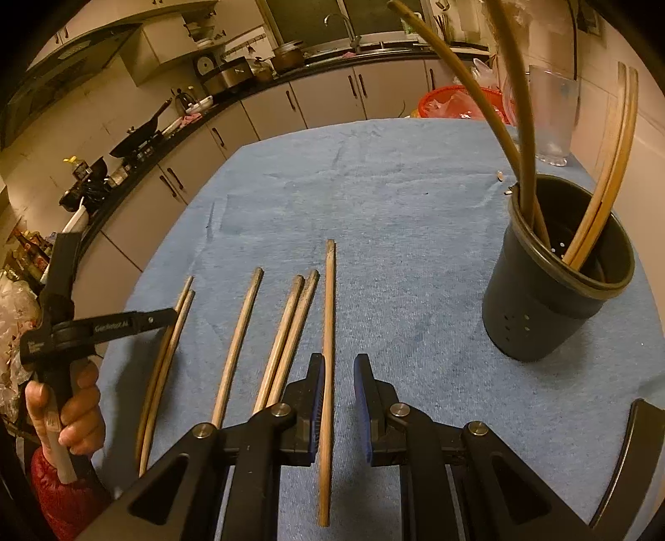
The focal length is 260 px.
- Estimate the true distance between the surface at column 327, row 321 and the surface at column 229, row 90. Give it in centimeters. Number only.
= 163.8
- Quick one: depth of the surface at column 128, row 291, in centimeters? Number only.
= 76.5
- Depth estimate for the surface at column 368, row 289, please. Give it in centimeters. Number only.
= 20.7
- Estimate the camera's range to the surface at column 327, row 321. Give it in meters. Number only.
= 0.196
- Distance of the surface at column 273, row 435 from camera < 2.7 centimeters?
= No
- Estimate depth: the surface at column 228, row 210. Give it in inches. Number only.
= 13.5
